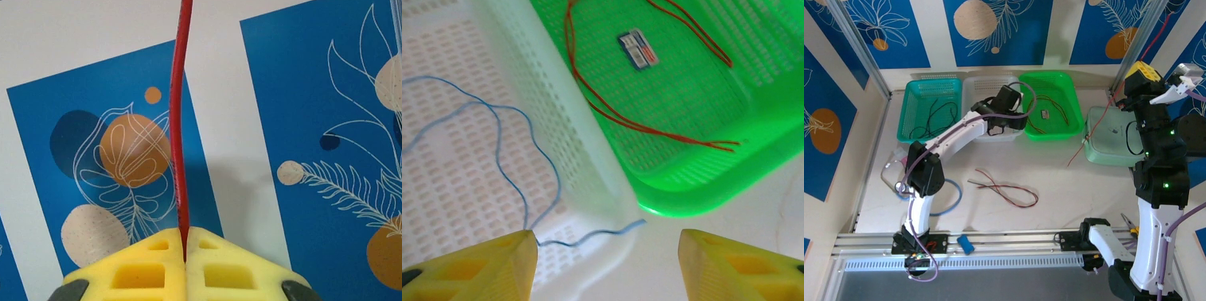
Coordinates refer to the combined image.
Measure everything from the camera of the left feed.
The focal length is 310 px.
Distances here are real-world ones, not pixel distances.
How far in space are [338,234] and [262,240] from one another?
0.478 ft

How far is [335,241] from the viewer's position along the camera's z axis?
64.8 centimetres

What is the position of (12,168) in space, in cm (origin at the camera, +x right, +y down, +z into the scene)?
(-45.2, 4.4, 72.1)

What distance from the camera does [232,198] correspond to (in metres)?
0.659

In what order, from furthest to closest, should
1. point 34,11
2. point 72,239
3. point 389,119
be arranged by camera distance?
point 72,239
point 34,11
point 389,119

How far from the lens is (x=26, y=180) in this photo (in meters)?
0.722

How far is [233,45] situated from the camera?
593mm

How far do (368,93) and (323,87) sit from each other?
0.079 meters

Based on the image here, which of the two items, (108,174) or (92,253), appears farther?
(92,253)

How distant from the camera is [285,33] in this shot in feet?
1.887

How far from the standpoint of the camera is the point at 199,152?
2.126 feet

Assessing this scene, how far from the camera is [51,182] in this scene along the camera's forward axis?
28.08 inches

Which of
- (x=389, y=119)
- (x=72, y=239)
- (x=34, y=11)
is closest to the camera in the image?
(x=389, y=119)

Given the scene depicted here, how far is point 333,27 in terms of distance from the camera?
56.2cm

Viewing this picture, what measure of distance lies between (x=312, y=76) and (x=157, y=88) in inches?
11.72

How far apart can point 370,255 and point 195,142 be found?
1.344ft

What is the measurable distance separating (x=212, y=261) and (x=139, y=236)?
67.2cm

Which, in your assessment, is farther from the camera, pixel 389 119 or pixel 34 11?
pixel 34 11

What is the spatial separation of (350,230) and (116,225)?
1.613 feet

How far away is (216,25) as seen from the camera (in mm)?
589

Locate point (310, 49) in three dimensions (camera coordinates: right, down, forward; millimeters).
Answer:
(201, -185, 575)

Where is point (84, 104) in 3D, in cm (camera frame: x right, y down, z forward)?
(-25.3, -10.0, 66.1)

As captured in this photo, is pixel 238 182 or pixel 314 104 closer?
pixel 314 104
